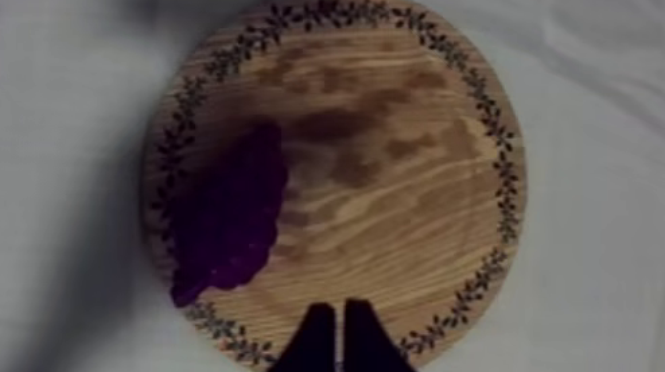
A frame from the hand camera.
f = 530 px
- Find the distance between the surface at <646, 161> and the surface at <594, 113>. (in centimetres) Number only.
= 9
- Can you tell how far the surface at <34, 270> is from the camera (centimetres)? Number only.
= 33
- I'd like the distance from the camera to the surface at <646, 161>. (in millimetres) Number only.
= 465
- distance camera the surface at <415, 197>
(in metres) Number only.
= 0.40
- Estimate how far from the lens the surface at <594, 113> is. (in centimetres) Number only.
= 44
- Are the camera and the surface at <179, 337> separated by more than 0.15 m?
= yes
